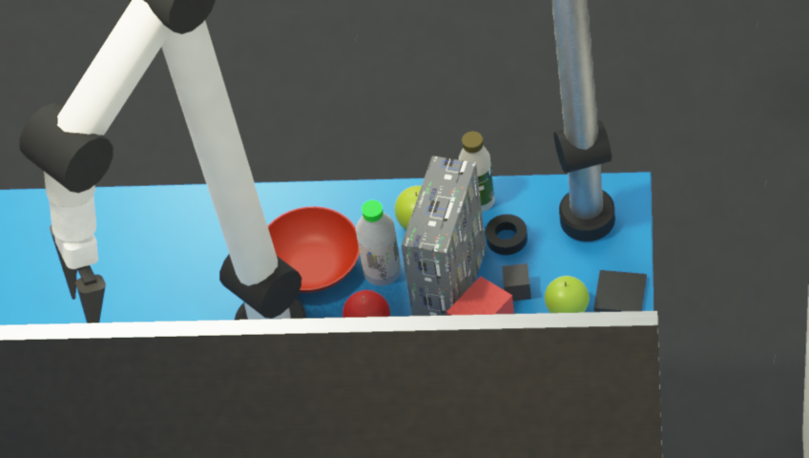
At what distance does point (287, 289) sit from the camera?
12.605 ft

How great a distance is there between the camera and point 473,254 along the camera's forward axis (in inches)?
155.14

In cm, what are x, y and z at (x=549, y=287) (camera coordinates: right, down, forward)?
(20.7, 8.3, 390.2)

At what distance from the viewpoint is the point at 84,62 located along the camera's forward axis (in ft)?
17.411

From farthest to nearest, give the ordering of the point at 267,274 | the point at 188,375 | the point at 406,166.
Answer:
the point at 406,166 > the point at 267,274 > the point at 188,375

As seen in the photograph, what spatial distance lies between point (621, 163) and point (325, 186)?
105.6cm

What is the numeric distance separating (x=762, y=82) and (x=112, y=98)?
2.048m

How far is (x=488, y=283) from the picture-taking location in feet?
12.705

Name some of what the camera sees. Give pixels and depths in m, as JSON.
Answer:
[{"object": "box", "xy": [444, 237], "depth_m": 3.783}, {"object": "bottle", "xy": [378, 244], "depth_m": 3.916}]

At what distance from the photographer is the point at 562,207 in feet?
13.142

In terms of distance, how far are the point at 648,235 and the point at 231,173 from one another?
0.712 meters

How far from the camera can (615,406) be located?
10.903 feet

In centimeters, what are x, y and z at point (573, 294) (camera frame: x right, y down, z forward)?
(24.0, 9.3, 388.6)

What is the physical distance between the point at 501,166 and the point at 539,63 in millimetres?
256

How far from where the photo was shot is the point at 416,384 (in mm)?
3300

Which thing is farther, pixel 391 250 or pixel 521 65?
pixel 521 65

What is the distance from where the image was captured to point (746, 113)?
5.079 metres

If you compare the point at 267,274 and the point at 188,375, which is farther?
the point at 267,274
